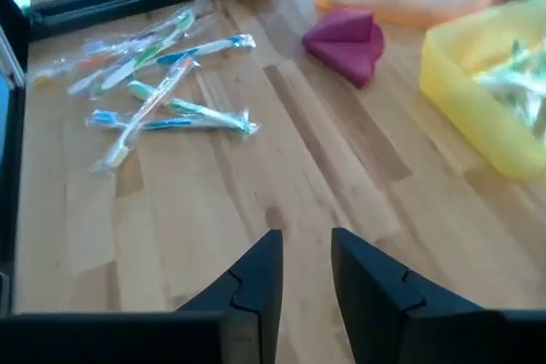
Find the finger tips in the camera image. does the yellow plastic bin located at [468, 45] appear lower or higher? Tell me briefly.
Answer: In the camera image, the yellow plastic bin located at [468, 45] appears higher than the finger tips.
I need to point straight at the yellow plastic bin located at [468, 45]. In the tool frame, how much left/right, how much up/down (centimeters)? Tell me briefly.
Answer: You'd move 21.7cm to the right and 7.2cm up.
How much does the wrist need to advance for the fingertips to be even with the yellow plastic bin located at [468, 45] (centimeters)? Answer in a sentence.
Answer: Ignoring sideways offset, the yellow plastic bin located at [468, 45] is ahead of the fingertips along the gripper's pointing direction by 33.6cm.
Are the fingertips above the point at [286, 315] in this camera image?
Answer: Yes.
